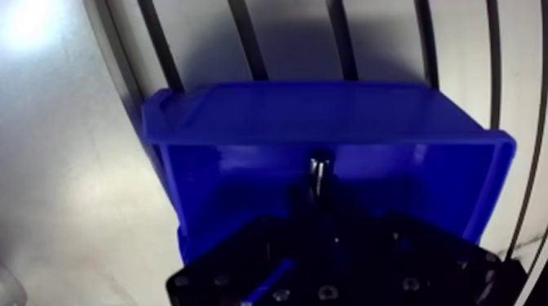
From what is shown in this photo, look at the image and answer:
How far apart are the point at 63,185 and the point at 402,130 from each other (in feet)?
0.783

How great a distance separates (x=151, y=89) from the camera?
0.181 m

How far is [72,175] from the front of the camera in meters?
0.207

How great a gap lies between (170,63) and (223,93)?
46 mm

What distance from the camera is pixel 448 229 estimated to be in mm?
148

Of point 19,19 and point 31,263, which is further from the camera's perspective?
point 31,263

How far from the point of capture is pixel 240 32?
0.537ft

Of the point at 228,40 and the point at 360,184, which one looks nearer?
the point at 228,40

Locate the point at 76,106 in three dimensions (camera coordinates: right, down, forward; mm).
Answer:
(-122, -33, 178)

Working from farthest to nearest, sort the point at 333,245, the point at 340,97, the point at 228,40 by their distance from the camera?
the point at 228,40, the point at 340,97, the point at 333,245

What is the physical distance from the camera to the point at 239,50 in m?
0.166

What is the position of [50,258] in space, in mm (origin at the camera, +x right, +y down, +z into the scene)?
(-228, 110, 268)

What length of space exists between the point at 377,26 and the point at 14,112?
25.8 centimetres

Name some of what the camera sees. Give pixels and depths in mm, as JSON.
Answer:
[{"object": "blue bin", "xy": [244, 110], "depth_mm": 134}, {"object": "slotted table", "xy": [201, 49], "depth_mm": 166}]

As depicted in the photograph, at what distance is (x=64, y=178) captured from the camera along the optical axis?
0.688 feet

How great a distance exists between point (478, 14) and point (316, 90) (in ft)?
0.372

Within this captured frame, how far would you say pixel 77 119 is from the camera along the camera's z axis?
0.183m

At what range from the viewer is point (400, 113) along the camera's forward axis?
4.87 inches
